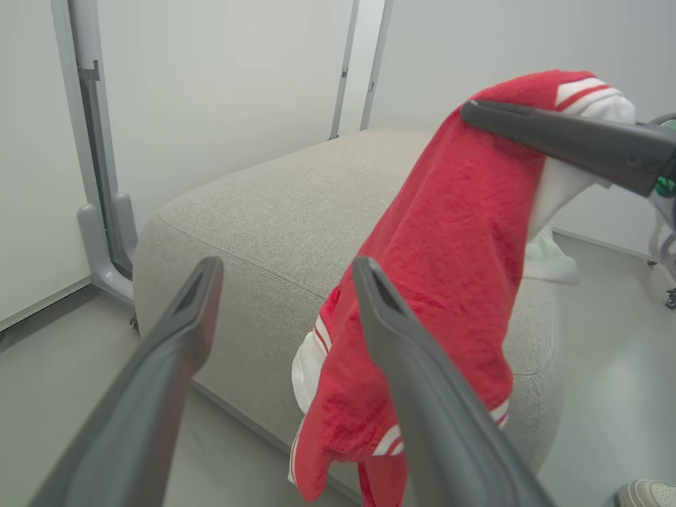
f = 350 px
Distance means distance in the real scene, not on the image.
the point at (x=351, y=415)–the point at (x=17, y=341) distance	0.773 metres
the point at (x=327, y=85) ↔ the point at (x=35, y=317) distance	1.217 metres
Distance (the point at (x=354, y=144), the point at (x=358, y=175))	0.254 metres
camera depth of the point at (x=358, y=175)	0.603 metres
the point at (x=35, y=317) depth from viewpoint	0.669 metres
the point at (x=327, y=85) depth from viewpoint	1.340 metres
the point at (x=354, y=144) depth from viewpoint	0.824 metres
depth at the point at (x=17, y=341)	0.612 metres
